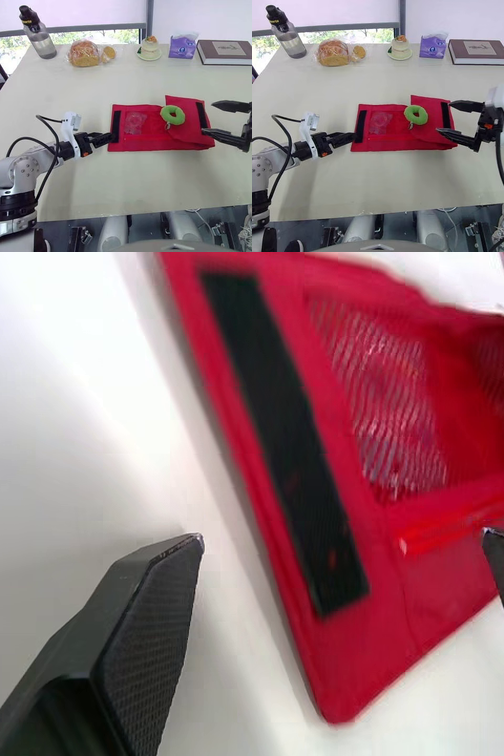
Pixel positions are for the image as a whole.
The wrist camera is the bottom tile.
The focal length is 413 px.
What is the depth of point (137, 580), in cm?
7.0
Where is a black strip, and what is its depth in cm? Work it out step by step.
Position in the image: (283, 461)
Edges: (231, 273), (346, 605)
Size in pixels = √((346 - 231)² + (605 - 273)²) = 351 px
Real size ≈ 10.7 cm
Distance = focal length · real size / size in pixels = 413 · 10.7 / 351 = 12.6 cm
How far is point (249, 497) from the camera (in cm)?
11.6
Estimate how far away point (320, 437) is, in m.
0.13
